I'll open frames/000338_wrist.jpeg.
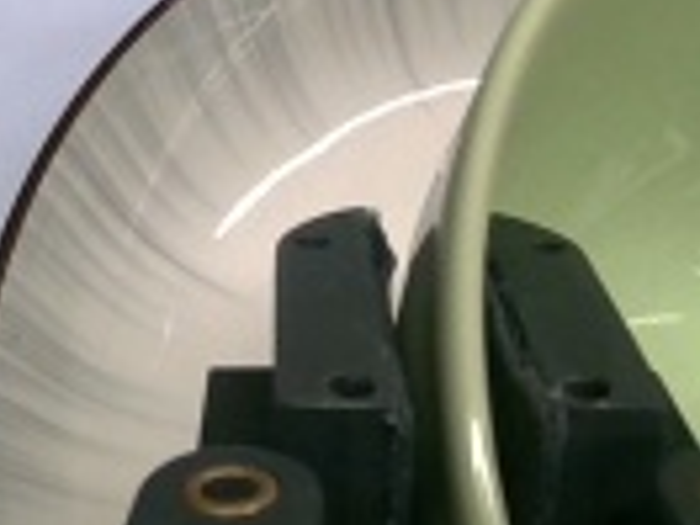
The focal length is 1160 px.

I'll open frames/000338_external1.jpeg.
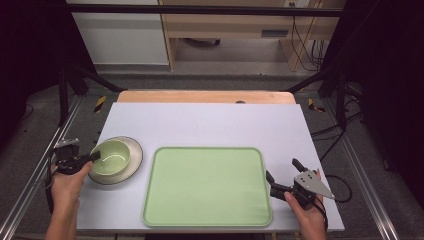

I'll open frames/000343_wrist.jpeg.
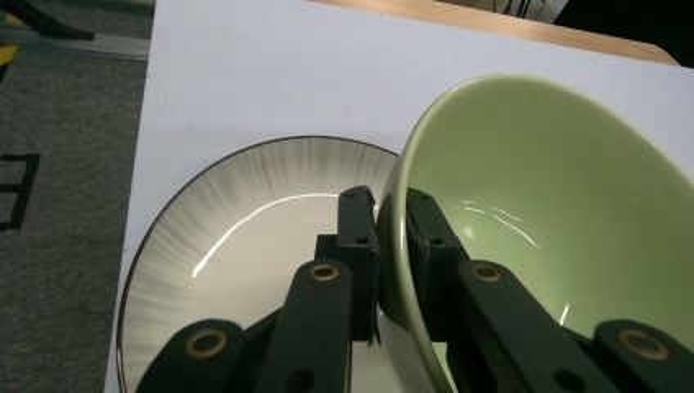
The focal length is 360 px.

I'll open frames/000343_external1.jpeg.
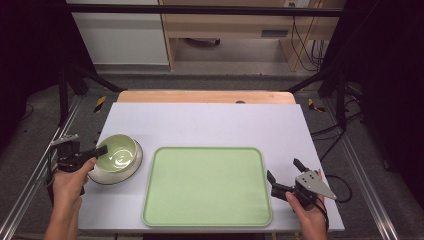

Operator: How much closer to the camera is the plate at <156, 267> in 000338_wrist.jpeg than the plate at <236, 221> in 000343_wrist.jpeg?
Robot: 3.1 centimetres.
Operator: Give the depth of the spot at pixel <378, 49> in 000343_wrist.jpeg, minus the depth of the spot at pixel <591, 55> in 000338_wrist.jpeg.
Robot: 19.2 centimetres.
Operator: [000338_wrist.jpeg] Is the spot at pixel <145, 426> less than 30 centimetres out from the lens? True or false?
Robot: True.
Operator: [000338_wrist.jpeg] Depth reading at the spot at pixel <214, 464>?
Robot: Roughly 7.4 centimetres.
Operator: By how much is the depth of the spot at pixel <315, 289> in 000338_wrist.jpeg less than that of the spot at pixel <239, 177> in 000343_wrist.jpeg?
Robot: 8.9 centimetres.
